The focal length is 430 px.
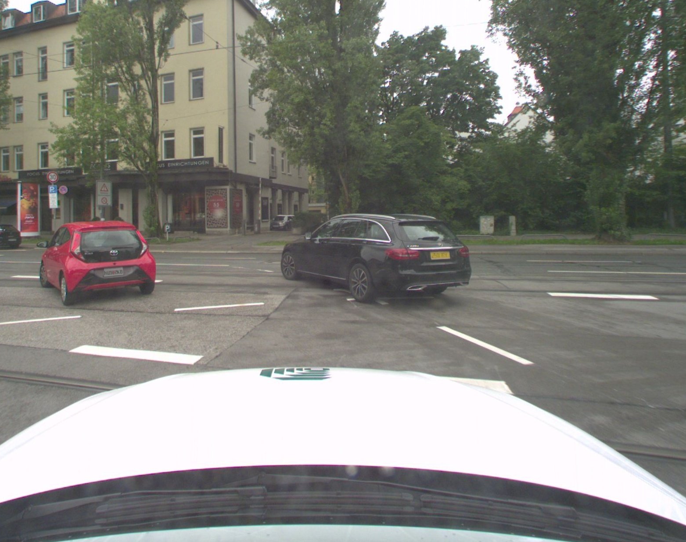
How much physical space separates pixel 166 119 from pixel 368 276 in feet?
93.8

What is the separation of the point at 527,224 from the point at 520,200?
1.93 meters

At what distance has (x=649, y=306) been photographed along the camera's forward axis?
7212mm

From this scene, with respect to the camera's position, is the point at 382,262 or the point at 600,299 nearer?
the point at 382,262

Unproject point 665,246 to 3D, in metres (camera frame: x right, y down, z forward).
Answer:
(11.92, -1.08, 17.74)

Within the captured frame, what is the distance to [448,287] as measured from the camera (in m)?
6.61

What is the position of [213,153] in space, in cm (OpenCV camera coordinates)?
(-941, -833, 2902)

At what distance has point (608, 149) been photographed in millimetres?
18437

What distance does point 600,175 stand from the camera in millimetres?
19163

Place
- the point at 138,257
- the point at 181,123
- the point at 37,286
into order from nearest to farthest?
1. the point at 138,257
2. the point at 37,286
3. the point at 181,123

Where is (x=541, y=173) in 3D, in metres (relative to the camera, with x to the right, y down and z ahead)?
(10.65, -5.41, 24.27)

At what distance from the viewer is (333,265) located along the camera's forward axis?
815cm

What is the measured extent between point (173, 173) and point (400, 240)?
85.9 ft

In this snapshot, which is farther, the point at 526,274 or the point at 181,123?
the point at 181,123

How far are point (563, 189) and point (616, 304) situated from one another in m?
20.0

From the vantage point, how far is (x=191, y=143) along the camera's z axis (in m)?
29.4

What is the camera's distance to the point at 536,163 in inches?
995

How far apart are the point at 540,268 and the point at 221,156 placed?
23012 millimetres

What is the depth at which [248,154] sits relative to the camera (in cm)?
3167

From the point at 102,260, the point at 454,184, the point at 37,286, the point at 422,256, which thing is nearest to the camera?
the point at 422,256

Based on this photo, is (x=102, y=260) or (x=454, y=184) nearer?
(x=102, y=260)

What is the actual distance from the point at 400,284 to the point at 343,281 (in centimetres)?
169

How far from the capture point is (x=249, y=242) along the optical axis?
76.5ft
